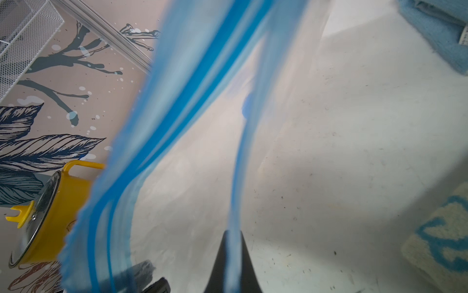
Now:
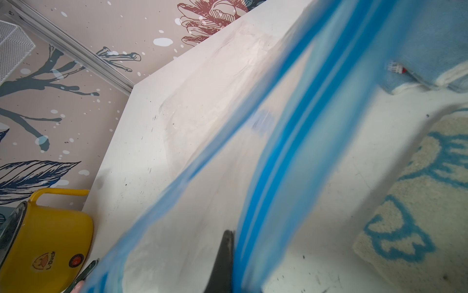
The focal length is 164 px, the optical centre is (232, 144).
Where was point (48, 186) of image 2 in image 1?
[78, 158]
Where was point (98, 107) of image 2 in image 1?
[121, 86]
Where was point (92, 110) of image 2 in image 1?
[116, 88]
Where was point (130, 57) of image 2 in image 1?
[152, 36]
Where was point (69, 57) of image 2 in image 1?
[94, 34]
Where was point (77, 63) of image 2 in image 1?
[102, 41]
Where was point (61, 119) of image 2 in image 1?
[88, 96]
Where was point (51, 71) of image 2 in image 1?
[79, 48]
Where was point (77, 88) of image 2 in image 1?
[103, 66]
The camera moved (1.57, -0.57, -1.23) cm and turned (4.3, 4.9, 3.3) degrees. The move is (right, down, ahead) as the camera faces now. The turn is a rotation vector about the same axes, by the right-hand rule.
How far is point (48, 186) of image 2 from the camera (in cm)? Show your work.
Match in image 1: (78, 158)
Lens distortion: small
Without the rotation = (78, 158) rotated by (-4.3, -4.9, -3.3) degrees = (49, 183)
Parallax in y = 183 − 186 = -3 px, too small to triangulate
Depth ≈ 47.1 cm
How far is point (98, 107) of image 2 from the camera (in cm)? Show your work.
Match in image 1: (121, 86)
Lens distortion: small
Without the rotation = (121, 86) rotated by (-4.3, -4.9, -3.3) degrees = (99, 103)
Parallax in y = 103 − 107 = -4 px, too small to triangulate
Depth ≈ 60.2 cm
